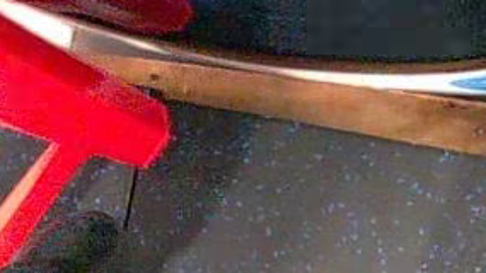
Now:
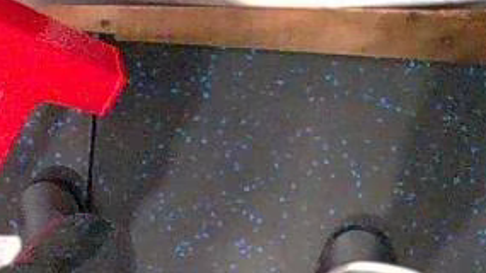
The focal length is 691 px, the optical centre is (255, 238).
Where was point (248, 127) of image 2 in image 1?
[283, 195]
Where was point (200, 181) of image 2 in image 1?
[231, 242]
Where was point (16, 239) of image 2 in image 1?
out of view
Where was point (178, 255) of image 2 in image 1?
out of view
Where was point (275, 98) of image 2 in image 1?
[312, 171]
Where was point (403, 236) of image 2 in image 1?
out of view
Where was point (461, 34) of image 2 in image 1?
out of view
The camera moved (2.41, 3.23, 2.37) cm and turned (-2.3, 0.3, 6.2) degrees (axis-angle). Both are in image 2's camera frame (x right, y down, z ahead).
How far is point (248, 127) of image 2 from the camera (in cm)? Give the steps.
Match in image 1: (283, 195)
Lens distortion: small
Corrected for the turn = (283, 195) rotated by (2.3, -0.3, -6.2) degrees = (273, 165)
Disparity in y = 165 - 127 = 38 px
Pixels from centre = 165 - 238 = -73 px
Depth = (focal length * move down - pixels from centre * move ahead) / disparity = (691 * 3.23 - (-73) * 2.37) / 38 = (2231.93 - (-173.01)) / 38 = 2404.94 / 38 = 63.3 cm
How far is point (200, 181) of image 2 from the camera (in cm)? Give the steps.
Match in image 1: (231, 242)
Lens distortion: small
Corrected for the turn = (231, 242) rotated by (2.3, -0.3, -6.2) degrees = (226, 217)
Disparity in y = 217 - 181 = 36 px
Pixels from centre = 217 - 238 = -21 px
Depth = (focal length * move down - pixels from centre * move ahead) / disparity = (691 * 3.23 - (-21) * 2.37) / 36 = (2231.93 - (-49.77)) / 36 = 2281.7 / 36 = 63.4 cm
